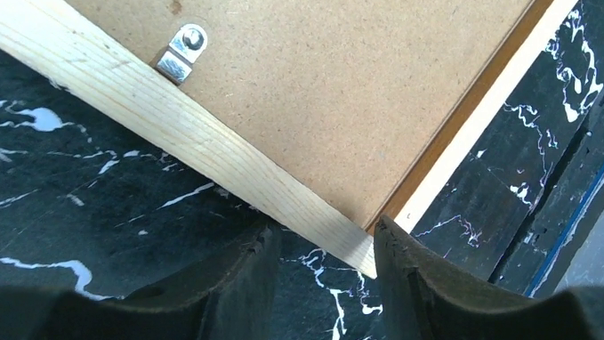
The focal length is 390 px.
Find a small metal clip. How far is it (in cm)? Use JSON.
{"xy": [187, 45], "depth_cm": 10.9}
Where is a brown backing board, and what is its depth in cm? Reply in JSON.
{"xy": [355, 41], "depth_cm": 13.9}
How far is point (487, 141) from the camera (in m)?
0.22
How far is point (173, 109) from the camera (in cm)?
10.8
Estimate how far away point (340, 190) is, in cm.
16.0
